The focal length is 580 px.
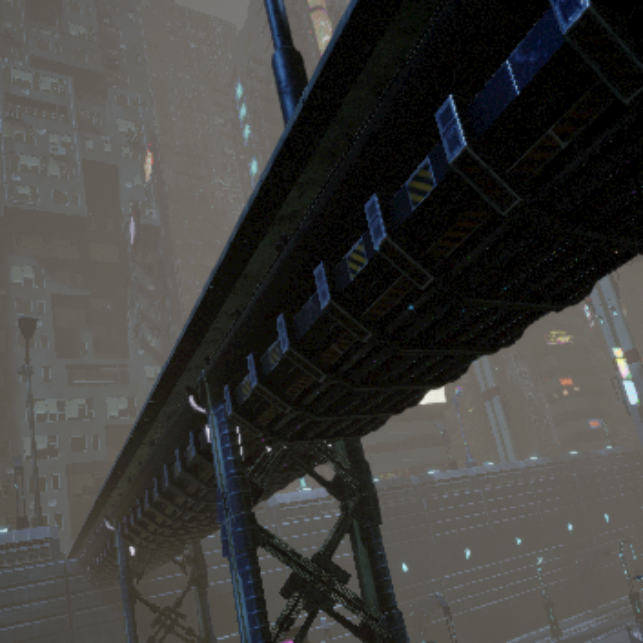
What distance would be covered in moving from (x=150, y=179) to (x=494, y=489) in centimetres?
4260

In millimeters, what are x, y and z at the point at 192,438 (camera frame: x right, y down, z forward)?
(-2625, 2515, 12507)

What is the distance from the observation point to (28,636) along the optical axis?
3028 centimetres

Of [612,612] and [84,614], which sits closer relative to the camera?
[84,614]

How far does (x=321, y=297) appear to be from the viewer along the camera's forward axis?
729cm

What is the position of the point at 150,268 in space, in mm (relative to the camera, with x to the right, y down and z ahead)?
(-14853, -4169, 56902)

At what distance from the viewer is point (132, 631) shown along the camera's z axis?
2045 cm

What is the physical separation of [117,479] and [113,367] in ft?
122

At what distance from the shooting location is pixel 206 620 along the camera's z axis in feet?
70.4

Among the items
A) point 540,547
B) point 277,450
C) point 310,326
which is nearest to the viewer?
point 310,326

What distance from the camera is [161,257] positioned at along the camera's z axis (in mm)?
57879

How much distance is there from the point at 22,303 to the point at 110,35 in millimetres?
33463

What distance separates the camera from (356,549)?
11.6m

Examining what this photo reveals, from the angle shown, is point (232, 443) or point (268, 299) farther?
point (232, 443)

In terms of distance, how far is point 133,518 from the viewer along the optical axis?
18.7 metres

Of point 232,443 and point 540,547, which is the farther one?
point 540,547

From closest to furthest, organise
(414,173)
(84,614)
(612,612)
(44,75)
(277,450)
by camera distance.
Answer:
(414,173) → (277,450) → (84,614) → (612,612) → (44,75)

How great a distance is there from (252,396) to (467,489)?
132 ft

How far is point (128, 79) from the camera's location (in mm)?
69397

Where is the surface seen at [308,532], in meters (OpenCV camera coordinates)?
(-0.81, 14.52, 38.67)

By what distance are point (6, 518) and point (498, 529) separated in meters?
37.4

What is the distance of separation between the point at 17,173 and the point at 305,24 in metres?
40.6

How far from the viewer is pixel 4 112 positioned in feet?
189
